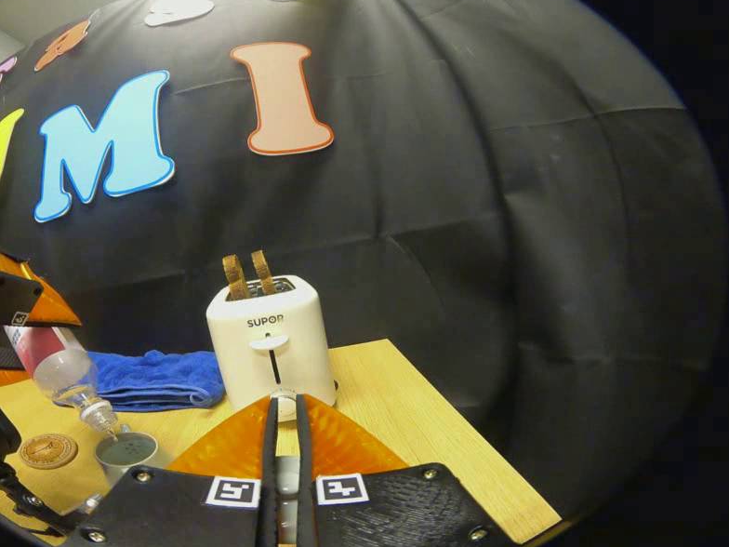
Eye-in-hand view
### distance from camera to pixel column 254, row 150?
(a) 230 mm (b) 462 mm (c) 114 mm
(b) 462 mm

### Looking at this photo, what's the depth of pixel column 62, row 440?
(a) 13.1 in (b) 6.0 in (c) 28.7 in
(b) 6.0 in

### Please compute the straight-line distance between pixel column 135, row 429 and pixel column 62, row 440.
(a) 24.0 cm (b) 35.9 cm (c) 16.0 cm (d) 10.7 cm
(d) 10.7 cm

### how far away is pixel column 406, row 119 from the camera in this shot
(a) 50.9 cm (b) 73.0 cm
(a) 50.9 cm

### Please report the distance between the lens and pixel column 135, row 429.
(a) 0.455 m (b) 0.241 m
(b) 0.241 m

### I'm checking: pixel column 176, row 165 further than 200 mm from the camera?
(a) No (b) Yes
(b) Yes

